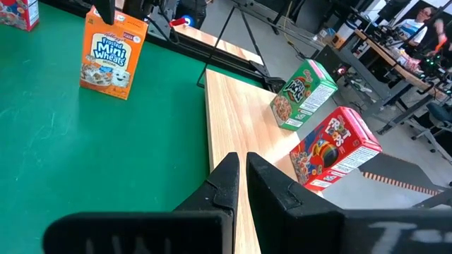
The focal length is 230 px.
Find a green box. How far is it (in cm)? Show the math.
Pixel: (304, 95)
Endpoints: (276, 120), (325, 70)
Span in pixels = √((325 − 276)² + (120 − 70)²) = 70 px
Actual span ≈ 12.5 cm
Distance from the camera = focal length × actual span / span in pixels = 230 × 12.5 / 70 = 41.1 cm
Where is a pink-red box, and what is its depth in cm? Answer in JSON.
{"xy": [335, 149], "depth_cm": 32.6}
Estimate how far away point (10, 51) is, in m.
0.341
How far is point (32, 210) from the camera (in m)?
0.224
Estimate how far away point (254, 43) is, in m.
3.112
